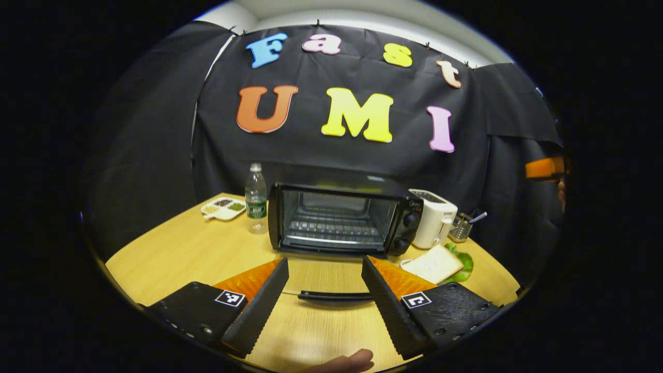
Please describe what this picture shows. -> A fisheye view shows a two-jawed gripper in front of a wooden table holding a toaster oven, a bottle and several other kitchen items, with colourful letters on a dark curtain behind.
From where the camera is, is the divided white dish at 224,208 the more distant one compared to the spot at pixel 309,256? Write 1 for yes and 0 for no. -> 1
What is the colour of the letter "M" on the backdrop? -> Yellow.
Which is nearer to the camera, would you say: the white toaster at 433,224 or the small metal holder at 460,226? -> Closer: the white toaster
